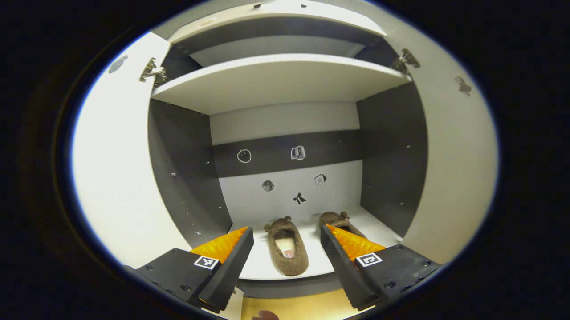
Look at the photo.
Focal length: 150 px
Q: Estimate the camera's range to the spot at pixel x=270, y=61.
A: 0.155 metres
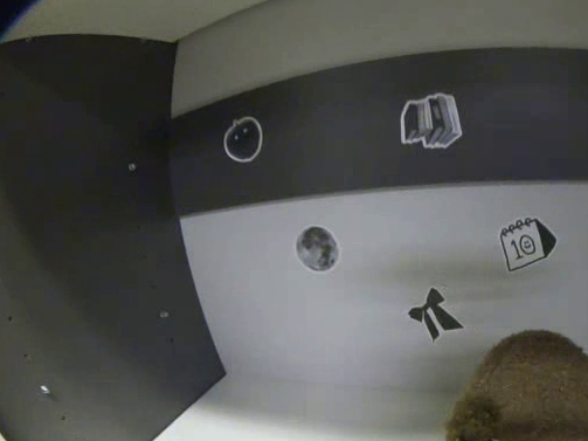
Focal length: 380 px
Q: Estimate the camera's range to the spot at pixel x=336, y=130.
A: 0.300 metres
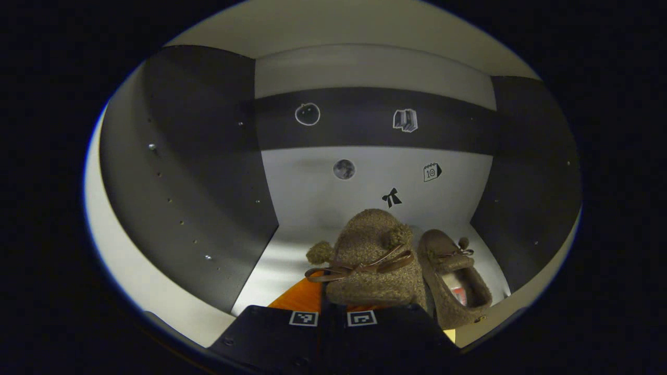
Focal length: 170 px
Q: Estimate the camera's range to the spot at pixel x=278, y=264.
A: 0.270 metres
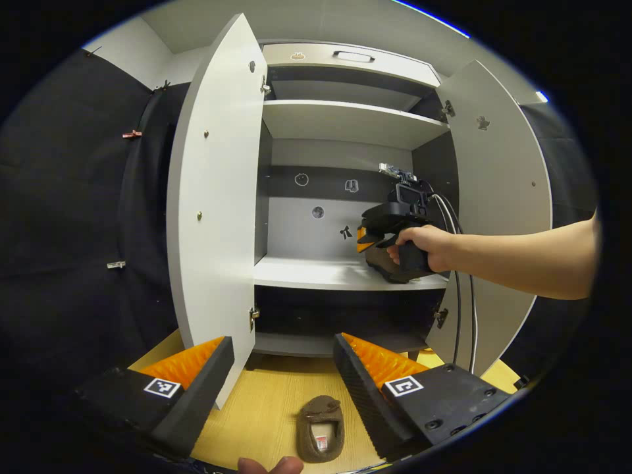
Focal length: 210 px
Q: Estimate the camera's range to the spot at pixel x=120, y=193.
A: 0.621 metres
